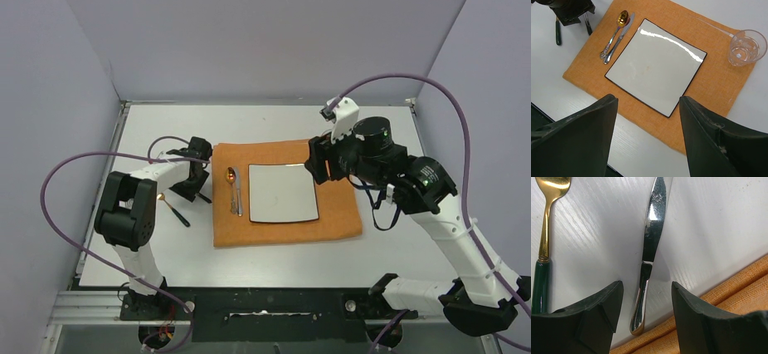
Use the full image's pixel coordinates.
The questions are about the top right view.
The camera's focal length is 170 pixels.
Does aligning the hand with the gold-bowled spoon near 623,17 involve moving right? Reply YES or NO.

NO

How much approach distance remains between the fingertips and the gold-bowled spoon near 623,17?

Approximately 39.4 cm

